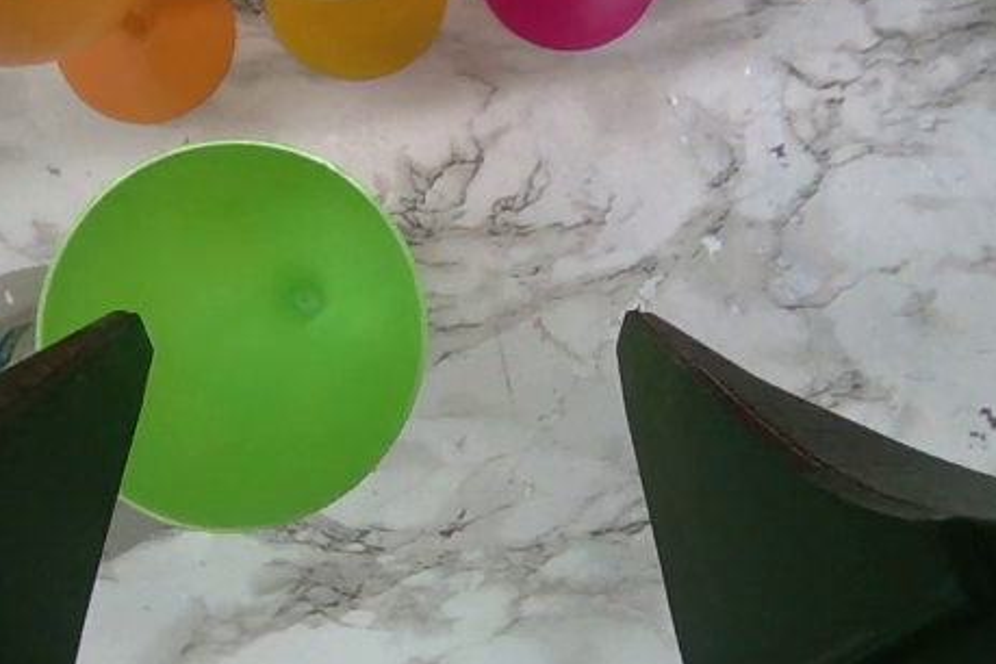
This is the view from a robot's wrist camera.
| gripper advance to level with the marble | 6in |
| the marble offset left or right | right 7in |
